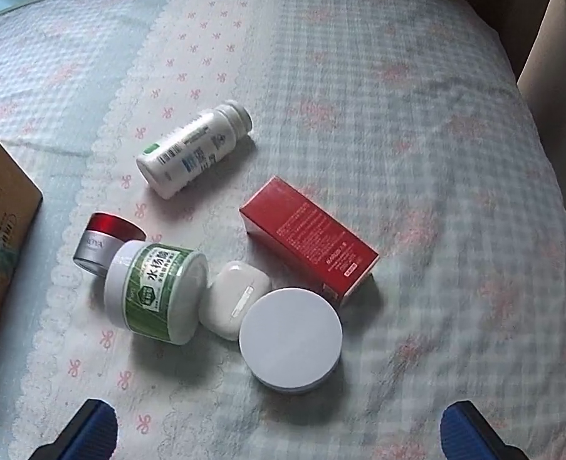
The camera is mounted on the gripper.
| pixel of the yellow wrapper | yellow wrapper not found |
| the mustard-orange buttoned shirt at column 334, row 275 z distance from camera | no mustard-orange buttoned shirt in view |
| bedsheet pixel | column 401, row 131 |
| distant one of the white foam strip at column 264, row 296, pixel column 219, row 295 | white foam strip not found |
